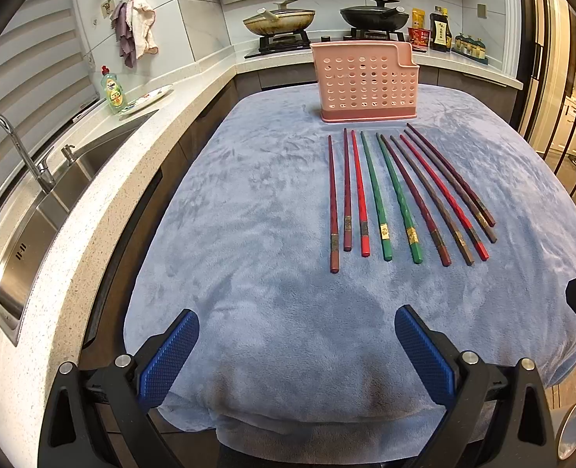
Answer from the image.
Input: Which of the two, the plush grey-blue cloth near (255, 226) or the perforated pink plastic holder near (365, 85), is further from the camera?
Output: perforated pink plastic holder
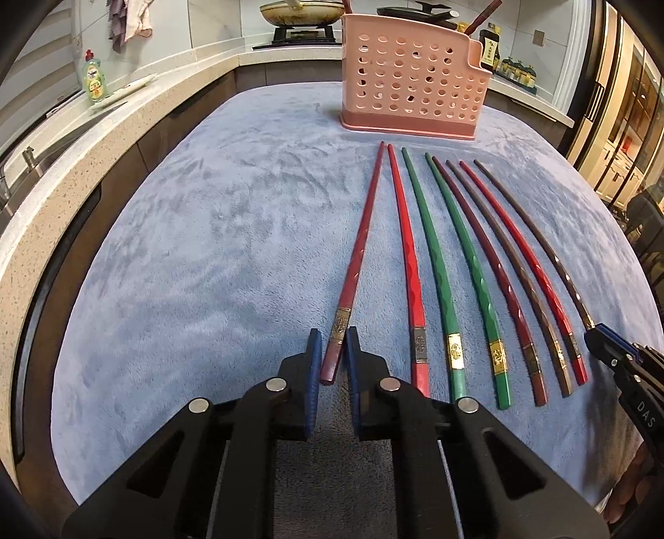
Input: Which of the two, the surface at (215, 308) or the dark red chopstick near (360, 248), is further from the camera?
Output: dark red chopstick near (360, 248)
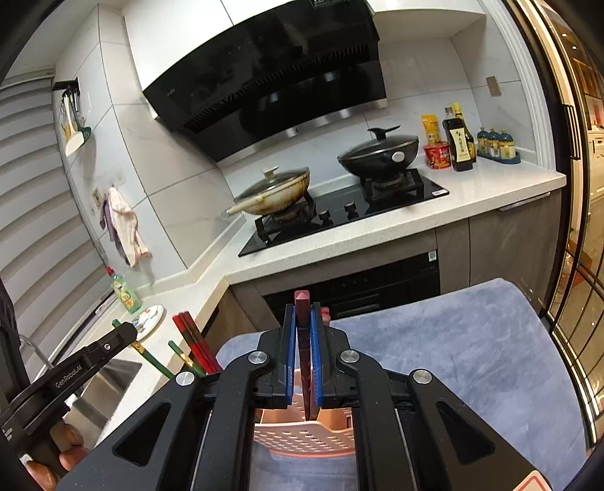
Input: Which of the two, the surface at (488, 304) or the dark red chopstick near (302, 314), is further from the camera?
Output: surface at (488, 304)
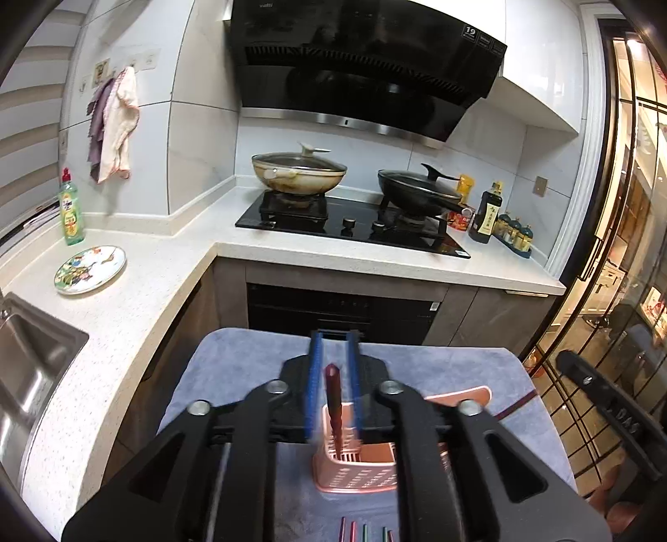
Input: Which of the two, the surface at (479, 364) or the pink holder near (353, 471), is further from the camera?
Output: surface at (479, 364)
